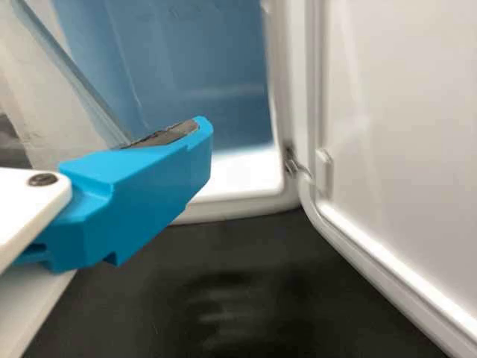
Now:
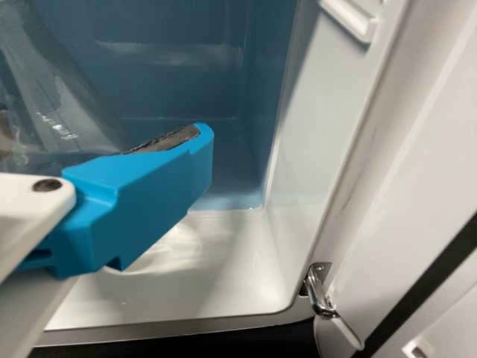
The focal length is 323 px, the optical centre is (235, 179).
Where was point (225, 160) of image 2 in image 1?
[255, 133]
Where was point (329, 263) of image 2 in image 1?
[292, 139]
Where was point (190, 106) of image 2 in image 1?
[234, 108]
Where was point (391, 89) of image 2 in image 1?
[276, 24]
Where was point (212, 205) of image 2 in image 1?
[243, 153]
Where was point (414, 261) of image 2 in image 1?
[304, 98]
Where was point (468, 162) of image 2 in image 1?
[298, 37]
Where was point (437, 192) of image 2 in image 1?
[298, 58]
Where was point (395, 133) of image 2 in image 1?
[284, 43]
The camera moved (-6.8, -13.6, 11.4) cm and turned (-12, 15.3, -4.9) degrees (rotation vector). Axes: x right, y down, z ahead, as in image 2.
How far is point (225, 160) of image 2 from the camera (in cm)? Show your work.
In image 1: (255, 133)
Lens distortion: small
Corrected for the turn = (255, 133) rotated by (12, -15.3, 4.9) degrees = (174, 57)
Shift in y = 57 - 160 = -103 px
Pixels from centre = 57 - 179 = -122 px
Depth = (focal length · move down - pixels from centre · move ahead) / shift = (323 · (-13.6) - (-122) · 11.4) / (-103) = (-4392.8 - (-1390.8)) / (-103) = -3002 / (-103) = 29.1 cm
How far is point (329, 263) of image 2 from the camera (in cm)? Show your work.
In image 1: (292, 139)
Lens distortion: small
Corrected for the turn = (292, 139) rotated by (12, -15.3, 4.9) degrees = (212, 70)
Shift in y = 70 - 263 = -193 px
Pixels from centre = 70 - 179 = -109 px
Depth = (focal length · move down - pixels from centre · move ahead) / shift = (323 · (-13.6) - (-109) · 11.4) / (-193) = (-4392.8 - (-1242.6)) / (-193) = -3150.2 / (-193) = 16.3 cm
